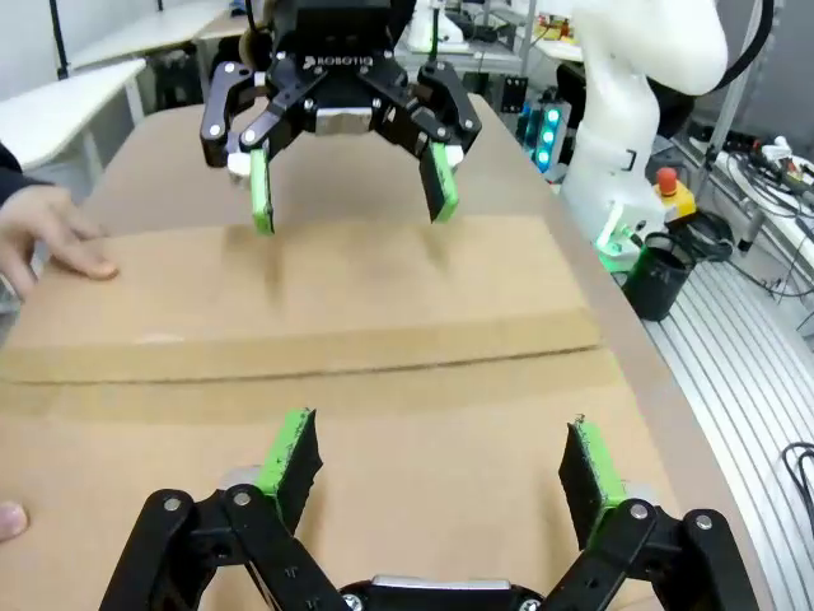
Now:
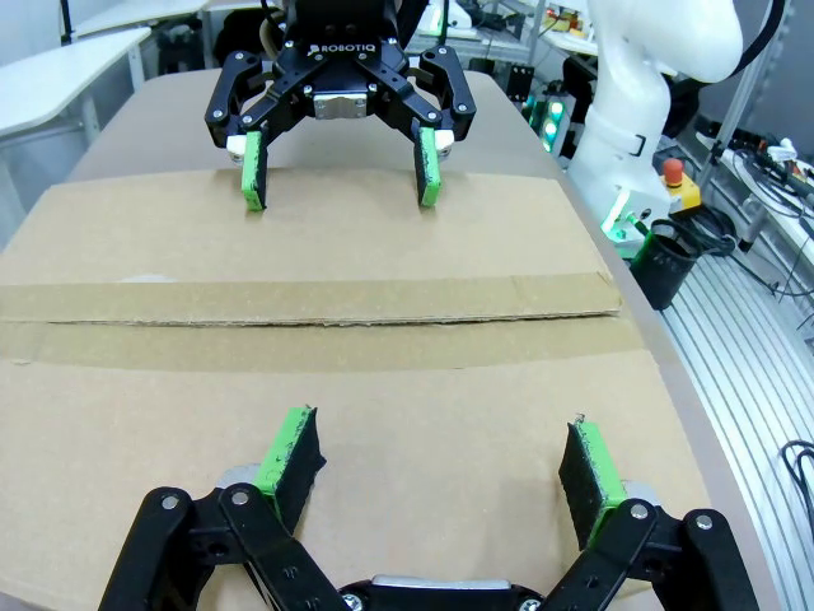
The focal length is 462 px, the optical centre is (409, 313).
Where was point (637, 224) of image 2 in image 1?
[633, 237]
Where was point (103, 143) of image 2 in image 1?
[107, 183]
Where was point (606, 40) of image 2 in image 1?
[592, 57]
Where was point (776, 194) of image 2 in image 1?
[771, 195]
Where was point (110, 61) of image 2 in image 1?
[108, 95]
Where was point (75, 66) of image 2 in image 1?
[73, 100]
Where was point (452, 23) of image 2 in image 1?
[443, 38]
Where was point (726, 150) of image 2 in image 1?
[720, 153]
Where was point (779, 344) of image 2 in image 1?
[778, 346]
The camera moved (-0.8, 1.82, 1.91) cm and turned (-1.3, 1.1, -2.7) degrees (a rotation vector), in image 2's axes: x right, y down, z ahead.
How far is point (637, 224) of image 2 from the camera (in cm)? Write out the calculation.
In image 1: (633, 237)
Lens distortion: too large to triangulate
Estimated depth ≈ 62.7 cm
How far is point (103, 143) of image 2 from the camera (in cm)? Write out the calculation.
In image 1: (107, 183)
Lens distortion: too large to triangulate
Estimated depth ≈ 48.2 cm
